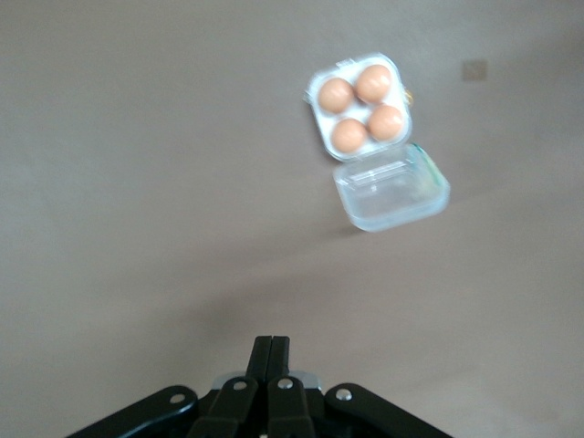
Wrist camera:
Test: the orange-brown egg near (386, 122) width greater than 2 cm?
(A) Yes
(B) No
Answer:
A
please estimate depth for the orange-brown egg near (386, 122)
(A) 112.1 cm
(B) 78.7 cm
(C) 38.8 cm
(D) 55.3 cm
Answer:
C
